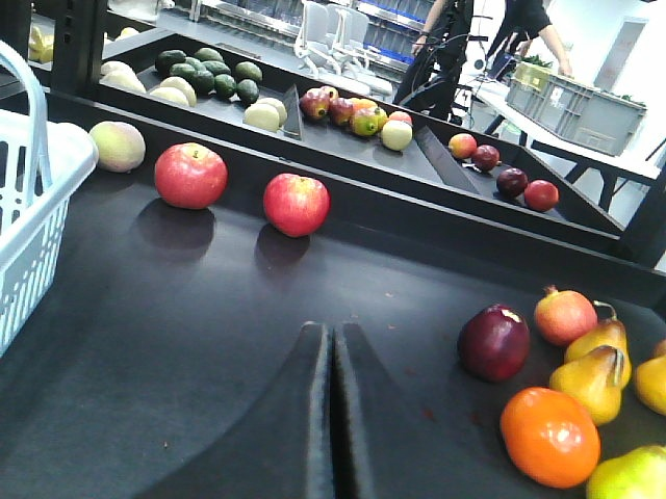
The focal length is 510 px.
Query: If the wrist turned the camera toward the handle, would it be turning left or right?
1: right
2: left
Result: 2: left
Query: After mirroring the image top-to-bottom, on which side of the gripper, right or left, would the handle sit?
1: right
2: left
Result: 2: left
